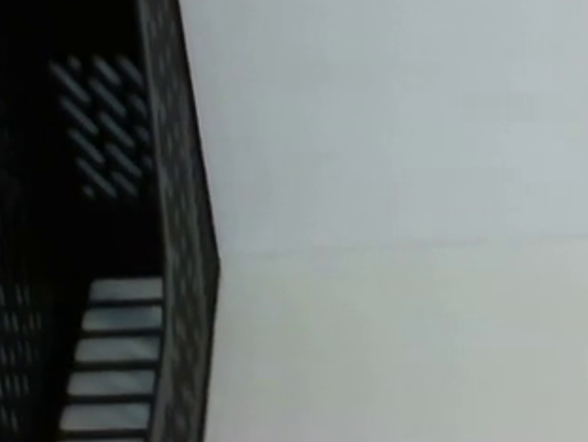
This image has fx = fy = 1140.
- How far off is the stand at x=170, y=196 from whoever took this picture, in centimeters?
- 48.2 centimeters.
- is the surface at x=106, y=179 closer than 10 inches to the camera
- No.
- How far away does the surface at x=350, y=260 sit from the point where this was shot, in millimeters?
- 630 millimeters.
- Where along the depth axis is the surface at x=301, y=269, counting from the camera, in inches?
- 24.7 inches.
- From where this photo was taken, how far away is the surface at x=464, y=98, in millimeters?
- 580 millimeters.
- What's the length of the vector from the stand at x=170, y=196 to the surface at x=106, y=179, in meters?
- 0.128 meters.
